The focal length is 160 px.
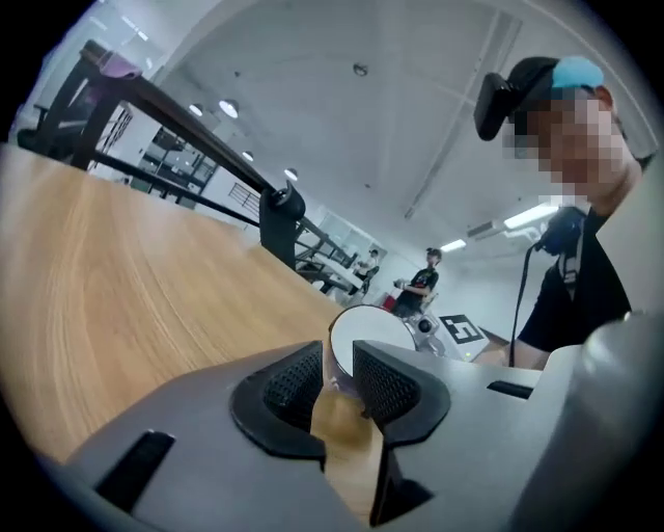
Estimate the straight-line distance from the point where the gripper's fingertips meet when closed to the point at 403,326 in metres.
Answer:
0.128

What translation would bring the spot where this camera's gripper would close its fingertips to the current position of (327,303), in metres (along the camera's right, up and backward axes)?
(-0.037, -0.083, -0.420)

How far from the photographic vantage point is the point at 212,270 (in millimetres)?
259

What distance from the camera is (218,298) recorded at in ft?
0.689

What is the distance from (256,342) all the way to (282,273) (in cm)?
34.8

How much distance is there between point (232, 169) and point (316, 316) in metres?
0.722

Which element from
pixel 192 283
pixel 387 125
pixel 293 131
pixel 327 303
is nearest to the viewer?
pixel 192 283

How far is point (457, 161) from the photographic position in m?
2.101

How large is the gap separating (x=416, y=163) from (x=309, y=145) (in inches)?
124.66

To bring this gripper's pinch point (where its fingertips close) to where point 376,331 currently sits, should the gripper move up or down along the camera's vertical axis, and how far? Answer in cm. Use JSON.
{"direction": "down", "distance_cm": 3.8}

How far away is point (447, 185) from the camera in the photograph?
2.778 meters

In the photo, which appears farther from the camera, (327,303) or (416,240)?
(416,240)

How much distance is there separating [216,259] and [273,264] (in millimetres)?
249

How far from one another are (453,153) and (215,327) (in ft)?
11.496

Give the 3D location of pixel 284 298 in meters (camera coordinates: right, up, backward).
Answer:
(-0.125, -0.084, -0.368)

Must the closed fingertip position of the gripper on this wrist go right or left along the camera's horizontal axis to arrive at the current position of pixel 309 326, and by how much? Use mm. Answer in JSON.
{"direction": "left", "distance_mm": 64}

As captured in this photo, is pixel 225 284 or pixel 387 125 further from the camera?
pixel 387 125

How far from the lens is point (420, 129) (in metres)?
2.021

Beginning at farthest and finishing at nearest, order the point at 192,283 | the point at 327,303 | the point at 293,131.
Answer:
the point at 293,131
the point at 327,303
the point at 192,283

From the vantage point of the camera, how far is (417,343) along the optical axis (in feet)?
0.572

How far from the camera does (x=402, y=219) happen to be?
5493mm

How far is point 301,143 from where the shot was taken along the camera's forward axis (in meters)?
4.131

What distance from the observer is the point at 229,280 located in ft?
0.905

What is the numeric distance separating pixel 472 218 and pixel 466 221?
266mm

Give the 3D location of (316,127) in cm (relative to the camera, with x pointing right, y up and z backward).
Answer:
(-48.0, 347.7, -320.8)

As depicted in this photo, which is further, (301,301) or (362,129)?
(362,129)

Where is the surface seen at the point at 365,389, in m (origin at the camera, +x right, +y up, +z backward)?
(0.018, -0.077, -0.081)
